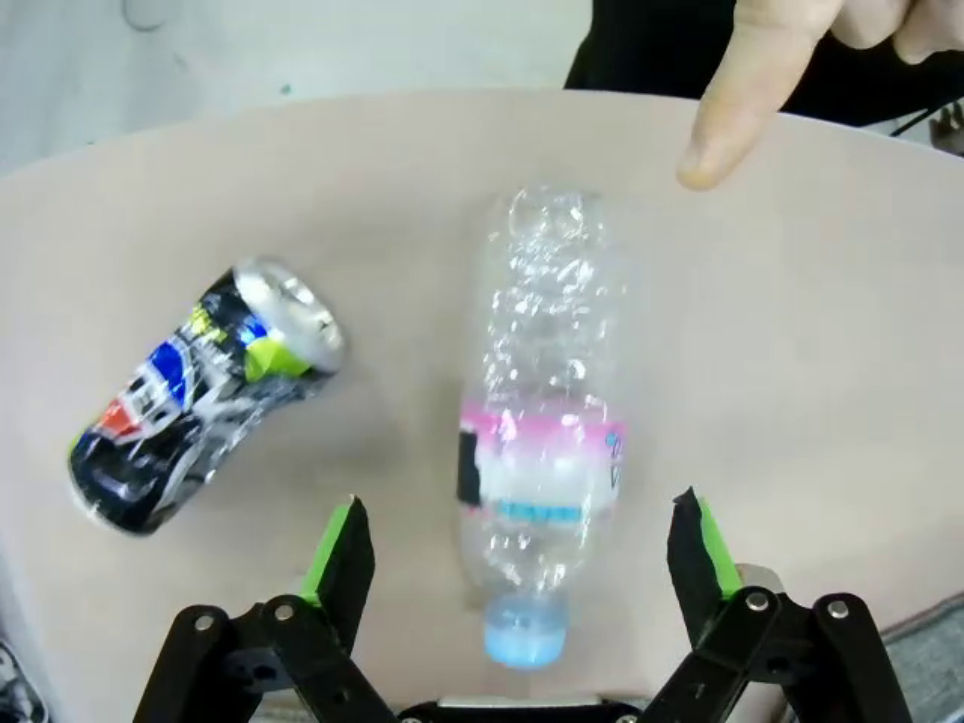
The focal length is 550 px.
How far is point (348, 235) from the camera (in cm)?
20.7
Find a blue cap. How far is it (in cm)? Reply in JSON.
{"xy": [527, 625], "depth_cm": 18.5}
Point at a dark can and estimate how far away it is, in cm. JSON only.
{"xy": [259, 345], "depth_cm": 16.0}
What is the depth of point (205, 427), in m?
0.178
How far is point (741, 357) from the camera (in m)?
0.220
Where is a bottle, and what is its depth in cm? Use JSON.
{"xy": [539, 437], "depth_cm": 16.7}
